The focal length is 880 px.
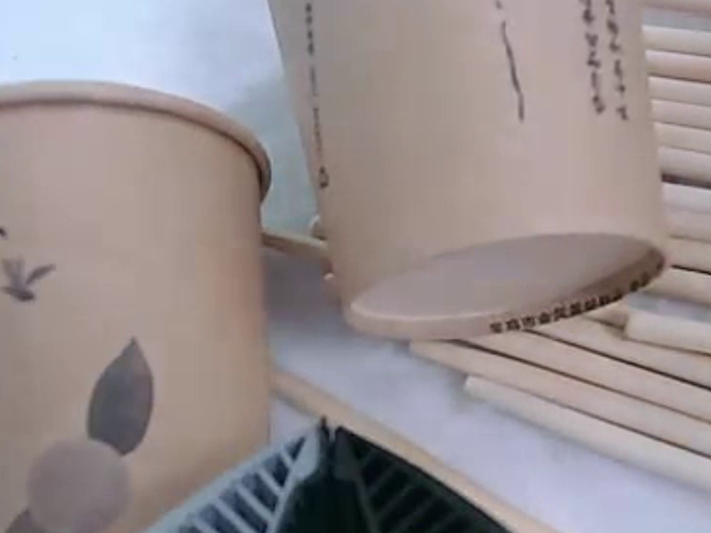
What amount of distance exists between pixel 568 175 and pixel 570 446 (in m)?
0.060

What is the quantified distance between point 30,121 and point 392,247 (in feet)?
0.179

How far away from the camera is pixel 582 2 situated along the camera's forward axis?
120 mm

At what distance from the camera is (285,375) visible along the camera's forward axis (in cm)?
16.6

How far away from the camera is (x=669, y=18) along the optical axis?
182mm

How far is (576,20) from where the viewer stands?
119mm

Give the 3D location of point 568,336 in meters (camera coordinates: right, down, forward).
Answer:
(0.039, 0.013, 0.159)

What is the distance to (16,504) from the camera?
0.123 m

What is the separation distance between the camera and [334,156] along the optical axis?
0.417 ft

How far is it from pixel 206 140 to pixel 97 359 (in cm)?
3.9

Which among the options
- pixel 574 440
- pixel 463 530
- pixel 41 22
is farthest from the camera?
pixel 41 22

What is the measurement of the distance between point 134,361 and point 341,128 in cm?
4.5

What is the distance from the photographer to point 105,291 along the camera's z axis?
0.417ft

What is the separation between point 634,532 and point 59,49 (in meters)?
0.151

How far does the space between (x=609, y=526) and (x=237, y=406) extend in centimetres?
6.5

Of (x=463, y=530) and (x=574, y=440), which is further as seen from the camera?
(x=574, y=440)

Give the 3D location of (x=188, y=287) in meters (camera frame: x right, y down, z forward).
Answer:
(-0.025, 0.003, 0.134)

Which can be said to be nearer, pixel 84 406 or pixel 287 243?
pixel 84 406

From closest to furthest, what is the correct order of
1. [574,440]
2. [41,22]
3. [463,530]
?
[463,530] → [574,440] → [41,22]

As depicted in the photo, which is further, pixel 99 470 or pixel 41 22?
pixel 41 22

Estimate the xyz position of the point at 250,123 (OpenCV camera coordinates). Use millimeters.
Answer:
(-21, -29, 180)

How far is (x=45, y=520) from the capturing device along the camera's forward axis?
12.3 cm

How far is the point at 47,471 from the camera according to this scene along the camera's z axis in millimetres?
123
